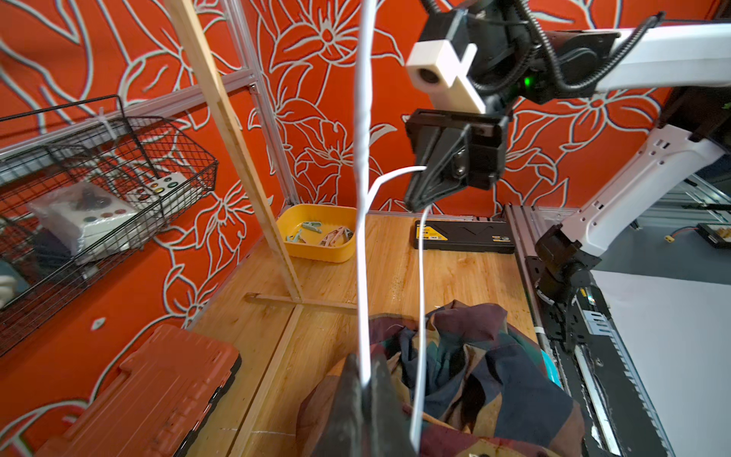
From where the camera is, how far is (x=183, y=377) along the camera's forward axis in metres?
0.43

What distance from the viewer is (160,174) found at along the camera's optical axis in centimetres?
48.8

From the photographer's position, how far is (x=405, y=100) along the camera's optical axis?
683 mm

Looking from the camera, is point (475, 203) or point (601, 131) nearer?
point (601, 131)

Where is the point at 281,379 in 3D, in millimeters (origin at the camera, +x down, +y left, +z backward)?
(270, 162, -466)

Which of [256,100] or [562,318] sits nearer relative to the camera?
[562,318]

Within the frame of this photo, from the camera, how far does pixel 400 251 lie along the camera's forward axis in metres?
0.69

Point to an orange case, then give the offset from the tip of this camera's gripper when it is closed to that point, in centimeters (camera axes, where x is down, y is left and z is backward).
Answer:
(150, 391), offset (20.9, 35.6, -32.0)

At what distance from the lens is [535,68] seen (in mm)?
268

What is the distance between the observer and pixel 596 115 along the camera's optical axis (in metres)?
0.60

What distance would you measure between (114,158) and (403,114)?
61.6cm

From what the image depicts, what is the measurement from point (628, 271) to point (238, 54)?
3.518 feet

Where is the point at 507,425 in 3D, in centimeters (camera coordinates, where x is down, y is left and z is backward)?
(20.0, -14.3, -26.7)

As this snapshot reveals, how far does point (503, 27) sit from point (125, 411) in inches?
27.38

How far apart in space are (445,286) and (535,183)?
0.41 metres

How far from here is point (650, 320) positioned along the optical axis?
18.88 inches

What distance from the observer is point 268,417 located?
16.60 inches

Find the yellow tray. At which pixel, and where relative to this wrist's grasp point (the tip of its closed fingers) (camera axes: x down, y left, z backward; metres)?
(316, 253), offset (0.029, 0.138, -0.569)

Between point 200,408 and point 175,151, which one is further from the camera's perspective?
point 175,151
